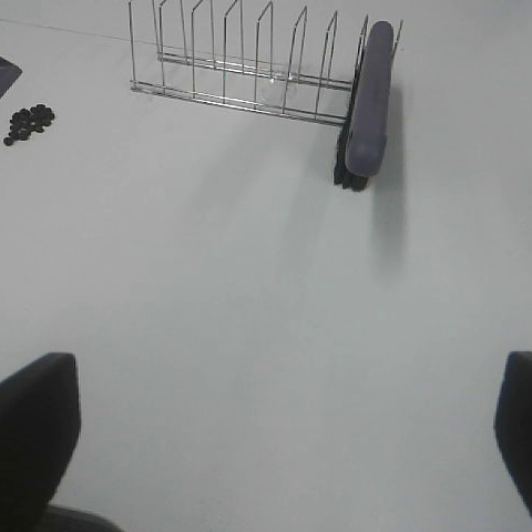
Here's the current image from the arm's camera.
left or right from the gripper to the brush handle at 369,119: right
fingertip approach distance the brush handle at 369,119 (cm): 31
